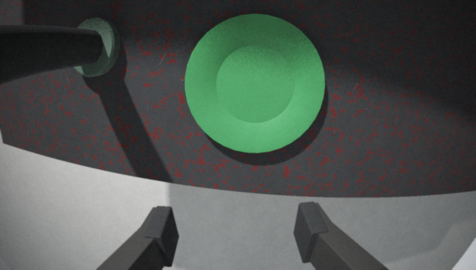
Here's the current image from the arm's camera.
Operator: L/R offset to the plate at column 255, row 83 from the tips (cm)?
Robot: Estimate: 3.0 centimetres right.
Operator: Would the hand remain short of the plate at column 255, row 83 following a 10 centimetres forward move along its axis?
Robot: yes
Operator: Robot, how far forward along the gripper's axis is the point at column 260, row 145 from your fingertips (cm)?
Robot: Estimated 19.0 centimetres.
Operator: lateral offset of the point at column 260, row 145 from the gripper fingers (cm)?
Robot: Estimate: 3.9 centimetres right.
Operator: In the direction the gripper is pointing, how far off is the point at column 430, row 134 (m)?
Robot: 0.198 metres ahead.
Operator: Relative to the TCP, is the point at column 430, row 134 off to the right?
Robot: yes
